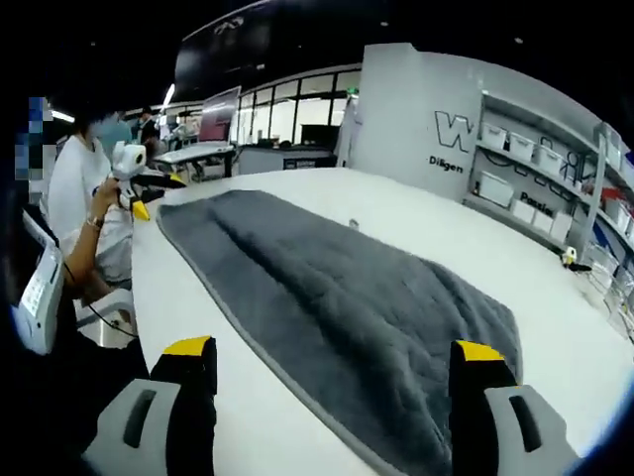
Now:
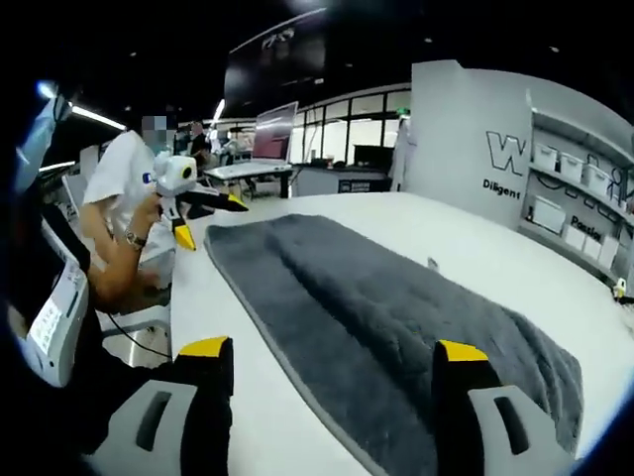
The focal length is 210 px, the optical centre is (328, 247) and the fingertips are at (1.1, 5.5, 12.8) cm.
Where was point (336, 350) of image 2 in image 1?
[274, 306]
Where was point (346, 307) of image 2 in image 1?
[273, 265]
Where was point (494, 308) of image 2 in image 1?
[412, 260]
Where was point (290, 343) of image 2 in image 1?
[237, 303]
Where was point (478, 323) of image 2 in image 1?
[392, 272]
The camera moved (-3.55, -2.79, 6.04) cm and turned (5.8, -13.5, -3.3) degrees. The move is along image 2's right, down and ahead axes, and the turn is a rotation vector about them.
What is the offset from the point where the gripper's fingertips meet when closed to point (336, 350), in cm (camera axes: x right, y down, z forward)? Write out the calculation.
In image 1: (274, 306)
Lens distortion: too large to triangulate
Depth by eye ≈ 18.4 cm
Right of the camera ≈ 0.8 cm
Down from the camera ≈ 10.0 cm
From the fingertips = (right, down, depth) - fingertips = (0.8, 10.0, 18.4) - (1.1, 5.5, 12.8) = (-0.3, 4.5, 5.6) cm
Between the fingers? no
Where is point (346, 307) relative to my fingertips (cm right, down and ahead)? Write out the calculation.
In image 1: (273, 265)
Lens distortion: too large to triangulate
Depth by eye ≈ 23.4 cm
Right of the camera ≈ 2.1 cm
Down from the camera ≈ 7.0 cm
From the fingertips = (right, down, depth) - fingertips = (2.1, 7.0, 23.4) - (1.1, 5.5, 12.8) = (1.0, 1.5, 10.6) cm
Between the fingers? no
